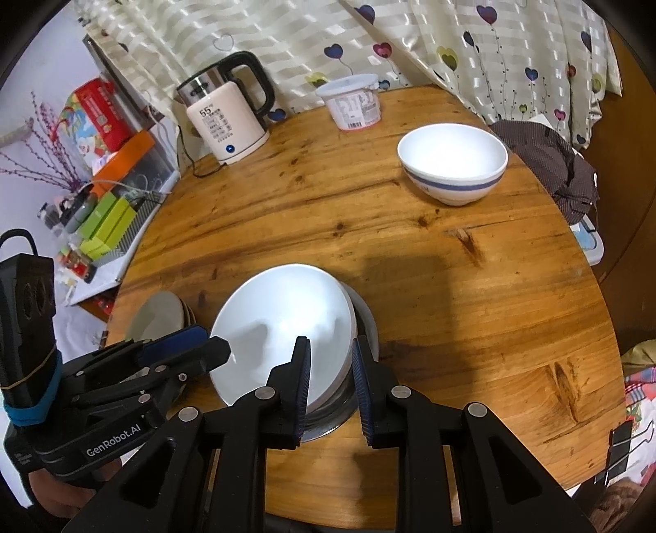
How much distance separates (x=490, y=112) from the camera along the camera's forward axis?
0.490m

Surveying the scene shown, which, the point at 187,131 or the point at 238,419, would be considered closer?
the point at 238,419

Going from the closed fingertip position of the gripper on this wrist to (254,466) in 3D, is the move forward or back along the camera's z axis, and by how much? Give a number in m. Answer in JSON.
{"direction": "back", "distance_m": 0.083}

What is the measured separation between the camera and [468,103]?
0.441 m

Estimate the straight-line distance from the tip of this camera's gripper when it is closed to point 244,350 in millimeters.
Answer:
77

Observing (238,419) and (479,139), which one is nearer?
(238,419)

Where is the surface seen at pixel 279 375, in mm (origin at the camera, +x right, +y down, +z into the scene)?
(-18, 36, 88)

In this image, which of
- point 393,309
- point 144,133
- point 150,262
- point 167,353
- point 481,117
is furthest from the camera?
point 144,133

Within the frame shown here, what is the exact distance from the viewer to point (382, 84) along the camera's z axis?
52.7 cm

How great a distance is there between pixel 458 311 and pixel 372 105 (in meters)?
0.376

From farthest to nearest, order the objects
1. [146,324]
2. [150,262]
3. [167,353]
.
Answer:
[150,262] > [146,324] > [167,353]

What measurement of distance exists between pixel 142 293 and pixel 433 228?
1.543 feet

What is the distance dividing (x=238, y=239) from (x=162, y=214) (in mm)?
371

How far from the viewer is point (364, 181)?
309 millimetres

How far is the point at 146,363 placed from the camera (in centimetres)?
14.1

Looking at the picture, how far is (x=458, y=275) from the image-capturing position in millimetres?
199

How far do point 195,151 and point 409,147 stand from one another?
0.739 metres

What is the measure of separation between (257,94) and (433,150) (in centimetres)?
46.7

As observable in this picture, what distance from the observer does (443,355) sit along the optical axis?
17.0cm

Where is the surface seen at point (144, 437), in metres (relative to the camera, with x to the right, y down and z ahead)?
(-0.081, 0.071, 0.073)

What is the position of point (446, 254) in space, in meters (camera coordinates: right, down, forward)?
(0.110, -0.022, 0.214)

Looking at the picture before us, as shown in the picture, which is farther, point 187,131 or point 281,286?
point 187,131

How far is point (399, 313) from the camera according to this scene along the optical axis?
0.201m

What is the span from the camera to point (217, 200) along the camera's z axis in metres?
0.431

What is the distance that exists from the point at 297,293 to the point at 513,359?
0.173m

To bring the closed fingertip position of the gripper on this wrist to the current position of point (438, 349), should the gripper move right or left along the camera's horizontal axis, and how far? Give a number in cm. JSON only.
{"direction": "right", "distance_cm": 8.3}

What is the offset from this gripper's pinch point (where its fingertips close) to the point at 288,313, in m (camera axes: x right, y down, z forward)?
(-0.029, -0.011, 0.053)
